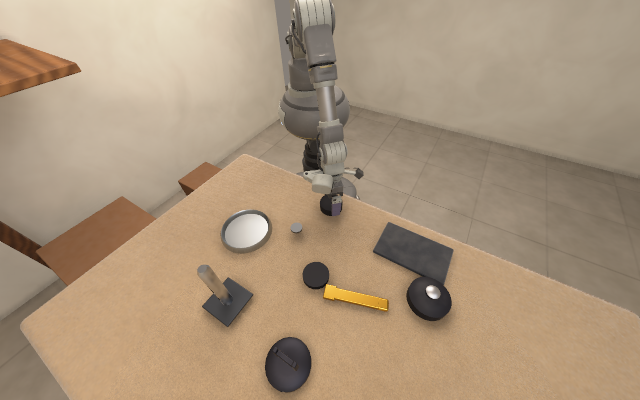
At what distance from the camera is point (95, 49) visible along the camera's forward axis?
1258 millimetres

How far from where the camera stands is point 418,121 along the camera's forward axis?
8.576 ft

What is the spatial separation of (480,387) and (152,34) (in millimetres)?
2145

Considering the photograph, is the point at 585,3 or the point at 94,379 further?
the point at 585,3

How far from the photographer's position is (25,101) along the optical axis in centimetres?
112.4

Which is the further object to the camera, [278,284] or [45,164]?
[45,164]

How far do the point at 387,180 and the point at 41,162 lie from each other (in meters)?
2.13

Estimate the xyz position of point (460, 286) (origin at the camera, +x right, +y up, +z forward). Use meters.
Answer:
(0.405, -0.249, 0.701)

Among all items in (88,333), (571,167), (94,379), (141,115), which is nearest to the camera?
(94,379)

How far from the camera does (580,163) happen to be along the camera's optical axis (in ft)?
6.91

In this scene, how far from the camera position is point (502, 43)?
73.98 inches

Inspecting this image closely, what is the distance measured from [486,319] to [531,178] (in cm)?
194.2

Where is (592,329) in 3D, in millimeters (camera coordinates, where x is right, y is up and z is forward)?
(693, -329, 618)

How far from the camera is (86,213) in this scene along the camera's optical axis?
149.6 cm

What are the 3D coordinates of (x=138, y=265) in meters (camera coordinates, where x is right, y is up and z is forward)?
(-0.574, -0.207, 0.770)

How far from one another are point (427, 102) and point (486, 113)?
0.53 metres

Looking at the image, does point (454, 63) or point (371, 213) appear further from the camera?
point (454, 63)

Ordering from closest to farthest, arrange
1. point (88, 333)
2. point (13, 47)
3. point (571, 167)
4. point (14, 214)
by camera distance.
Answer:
point (88, 333), point (13, 47), point (14, 214), point (571, 167)

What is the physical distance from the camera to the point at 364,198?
1.89m

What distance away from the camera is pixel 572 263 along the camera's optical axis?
1487mm

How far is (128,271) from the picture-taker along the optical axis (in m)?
0.76

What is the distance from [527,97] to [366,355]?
2.46 m

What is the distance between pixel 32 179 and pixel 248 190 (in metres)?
1.20
